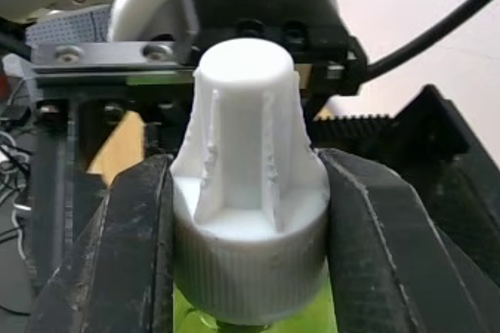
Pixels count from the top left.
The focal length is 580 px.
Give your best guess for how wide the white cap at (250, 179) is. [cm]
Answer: Probably around 2.3 cm.
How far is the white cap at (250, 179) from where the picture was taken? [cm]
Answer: It's roughly 8.4 cm from the lens.
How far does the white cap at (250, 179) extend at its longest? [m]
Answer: 0.044 m, roughly.
